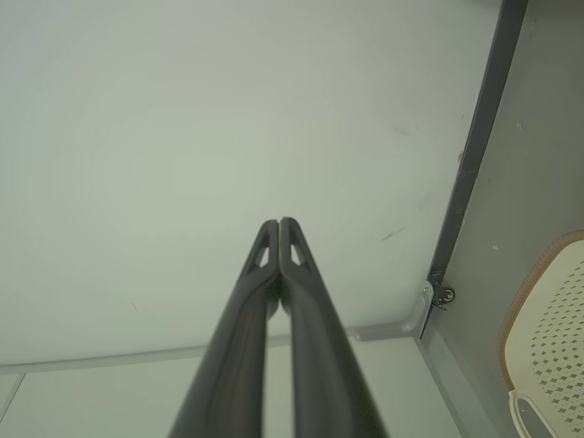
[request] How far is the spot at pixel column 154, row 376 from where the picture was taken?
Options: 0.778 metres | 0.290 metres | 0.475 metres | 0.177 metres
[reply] 0.778 metres
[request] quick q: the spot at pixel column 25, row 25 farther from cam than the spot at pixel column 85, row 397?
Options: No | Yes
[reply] No
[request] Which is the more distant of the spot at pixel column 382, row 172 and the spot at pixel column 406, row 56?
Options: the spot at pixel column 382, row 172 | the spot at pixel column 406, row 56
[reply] the spot at pixel column 382, row 172
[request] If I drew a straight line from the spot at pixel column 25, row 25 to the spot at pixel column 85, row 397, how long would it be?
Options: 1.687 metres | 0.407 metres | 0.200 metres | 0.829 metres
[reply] 0.829 metres
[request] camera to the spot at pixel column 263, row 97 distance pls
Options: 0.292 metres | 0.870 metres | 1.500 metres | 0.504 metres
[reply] 0.504 metres
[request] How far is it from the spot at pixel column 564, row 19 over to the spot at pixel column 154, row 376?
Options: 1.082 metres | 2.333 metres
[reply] 1.082 metres
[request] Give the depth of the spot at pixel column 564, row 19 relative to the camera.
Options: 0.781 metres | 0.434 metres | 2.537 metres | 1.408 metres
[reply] 0.434 metres
